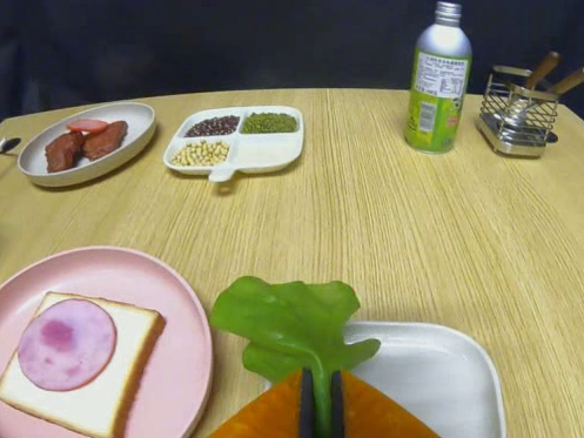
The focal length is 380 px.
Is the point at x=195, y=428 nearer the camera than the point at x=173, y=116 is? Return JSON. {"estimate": true}
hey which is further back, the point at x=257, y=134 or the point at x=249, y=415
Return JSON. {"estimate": "point at x=257, y=134"}
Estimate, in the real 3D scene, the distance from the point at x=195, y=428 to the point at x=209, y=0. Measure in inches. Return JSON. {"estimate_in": 28.2}
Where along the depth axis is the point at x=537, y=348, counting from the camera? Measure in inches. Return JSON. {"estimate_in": 8.2}
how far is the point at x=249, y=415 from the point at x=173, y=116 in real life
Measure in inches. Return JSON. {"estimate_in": 20.6}
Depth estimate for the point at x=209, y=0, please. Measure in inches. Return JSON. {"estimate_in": 22.9}
